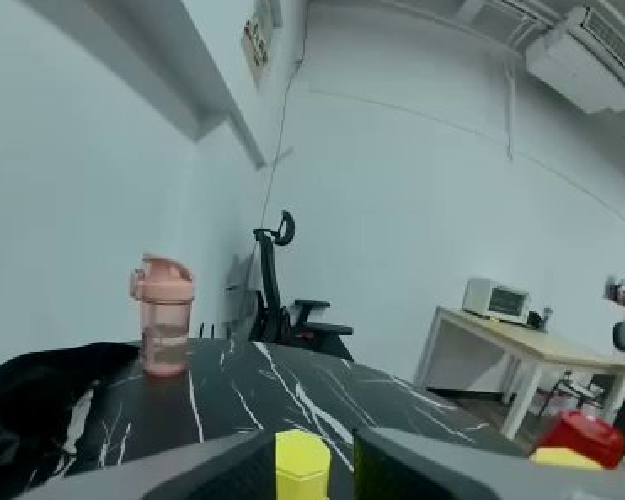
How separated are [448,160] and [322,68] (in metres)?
1.121

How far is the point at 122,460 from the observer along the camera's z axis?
151 mm

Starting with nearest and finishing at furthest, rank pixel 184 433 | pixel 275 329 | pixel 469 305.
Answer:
pixel 184 433, pixel 275 329, pixel 469 305

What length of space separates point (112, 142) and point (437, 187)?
71.58 inches

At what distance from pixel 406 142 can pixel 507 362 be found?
6.428 feet

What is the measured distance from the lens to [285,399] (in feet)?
1.073

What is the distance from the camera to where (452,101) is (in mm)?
1747

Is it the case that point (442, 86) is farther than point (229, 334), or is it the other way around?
point (442, 86)

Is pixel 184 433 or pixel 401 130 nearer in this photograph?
pixel 184 433

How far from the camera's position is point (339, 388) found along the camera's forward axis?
38.8cm

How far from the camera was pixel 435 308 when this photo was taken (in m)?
1.712

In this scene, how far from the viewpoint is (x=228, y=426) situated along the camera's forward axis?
0.796 ft

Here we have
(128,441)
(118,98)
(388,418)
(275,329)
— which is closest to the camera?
(128,441)

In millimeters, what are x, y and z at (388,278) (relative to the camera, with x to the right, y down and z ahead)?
(521, 187, 1703)

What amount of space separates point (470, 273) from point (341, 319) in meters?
1.031

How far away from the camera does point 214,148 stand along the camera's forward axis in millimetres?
987

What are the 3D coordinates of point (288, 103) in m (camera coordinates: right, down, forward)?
(-0.158, -1.037, 1.723)

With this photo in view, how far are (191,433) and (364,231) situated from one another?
159.7 centimetres

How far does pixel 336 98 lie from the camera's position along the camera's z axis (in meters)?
1.732

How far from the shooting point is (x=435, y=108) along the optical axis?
5.716 ft

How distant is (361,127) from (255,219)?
0.968 meters

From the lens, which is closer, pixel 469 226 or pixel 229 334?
pixel 229 334

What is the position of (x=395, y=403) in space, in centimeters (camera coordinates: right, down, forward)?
(14.0, 24.9, 36.0)
